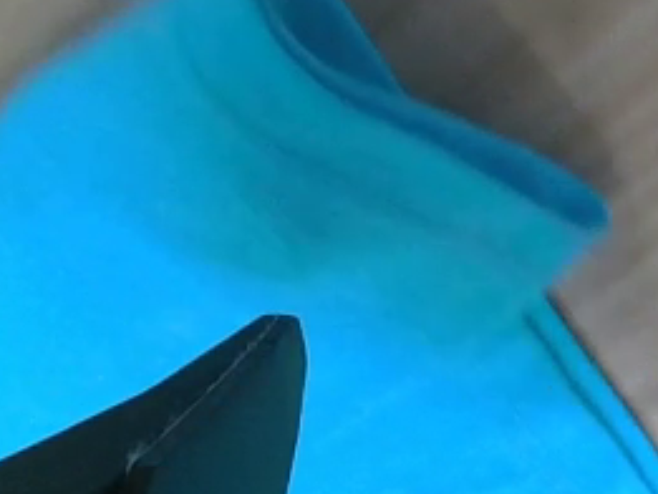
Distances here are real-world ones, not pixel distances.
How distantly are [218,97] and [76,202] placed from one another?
4.4 centimetres

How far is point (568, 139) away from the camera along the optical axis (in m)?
0.151

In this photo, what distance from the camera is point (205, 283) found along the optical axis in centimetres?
17.8

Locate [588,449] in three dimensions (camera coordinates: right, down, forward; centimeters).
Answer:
(4.8, 3.8, 18.0)

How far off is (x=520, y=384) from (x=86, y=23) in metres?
0.095

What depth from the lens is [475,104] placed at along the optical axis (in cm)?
15.2

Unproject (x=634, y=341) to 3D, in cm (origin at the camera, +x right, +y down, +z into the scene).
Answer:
(5.3, 1.7, 16.6)

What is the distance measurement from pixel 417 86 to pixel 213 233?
42mm

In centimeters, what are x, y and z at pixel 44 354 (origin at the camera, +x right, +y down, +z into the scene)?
(-5.2, 2.0, 19.6)

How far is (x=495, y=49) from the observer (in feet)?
0.481

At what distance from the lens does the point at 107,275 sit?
182 mm

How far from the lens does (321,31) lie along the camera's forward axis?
0.144 m

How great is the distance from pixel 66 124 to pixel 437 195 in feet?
0.194

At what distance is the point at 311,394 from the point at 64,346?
0.047 m

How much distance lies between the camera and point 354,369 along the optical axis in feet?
0.599

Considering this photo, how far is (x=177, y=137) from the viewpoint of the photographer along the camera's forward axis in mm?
152

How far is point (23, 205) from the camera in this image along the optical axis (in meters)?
0.174
